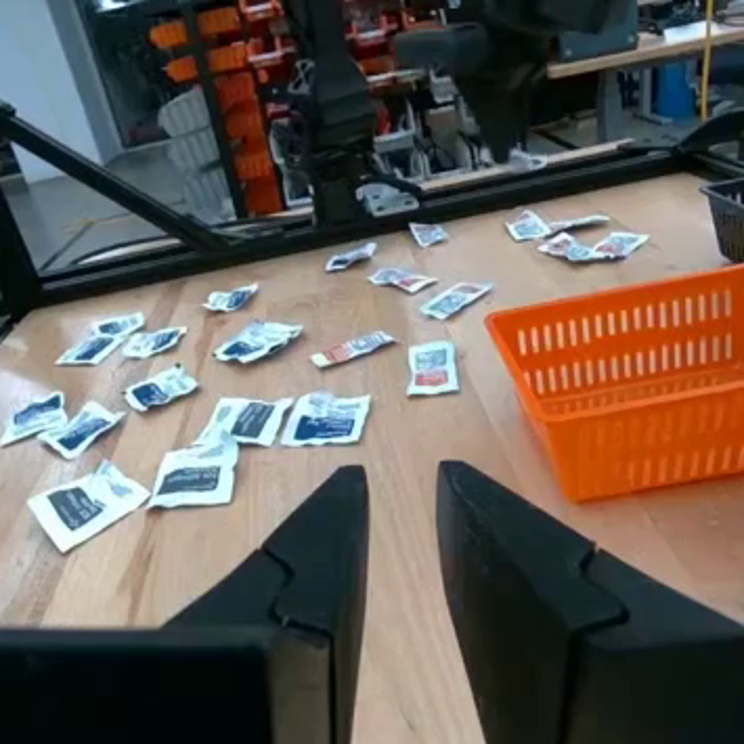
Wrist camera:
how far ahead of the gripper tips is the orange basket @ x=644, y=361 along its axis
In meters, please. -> 0.258 m
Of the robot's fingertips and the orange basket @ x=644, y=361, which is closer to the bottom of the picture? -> the robot's fingertips
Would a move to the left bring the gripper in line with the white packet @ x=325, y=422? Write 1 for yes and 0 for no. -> 1
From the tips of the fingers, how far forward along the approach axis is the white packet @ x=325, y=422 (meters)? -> 0.282 m
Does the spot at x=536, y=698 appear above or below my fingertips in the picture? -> below
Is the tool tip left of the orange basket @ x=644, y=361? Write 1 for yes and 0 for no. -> 1
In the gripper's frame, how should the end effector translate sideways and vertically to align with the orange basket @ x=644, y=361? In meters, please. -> 0.165 m to the right; 0.071 m down
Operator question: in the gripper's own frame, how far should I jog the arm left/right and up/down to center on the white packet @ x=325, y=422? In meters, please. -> 0.012 m to the left; 0.119 m down
